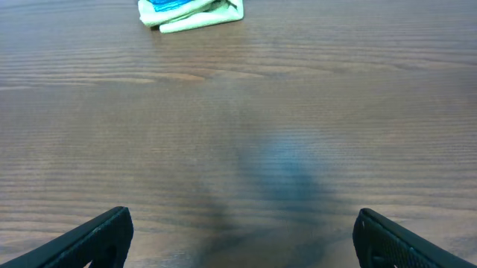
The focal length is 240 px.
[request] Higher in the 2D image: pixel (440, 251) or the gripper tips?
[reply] The gripper tips
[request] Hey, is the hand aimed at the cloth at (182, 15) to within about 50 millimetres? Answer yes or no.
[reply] No
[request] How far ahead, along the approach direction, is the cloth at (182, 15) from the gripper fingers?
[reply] 323 millimetres
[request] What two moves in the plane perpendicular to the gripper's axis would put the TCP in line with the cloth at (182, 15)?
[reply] 84 millimetres left and 74 millimetres up
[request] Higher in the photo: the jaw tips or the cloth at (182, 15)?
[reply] The cloth at (182, 15)
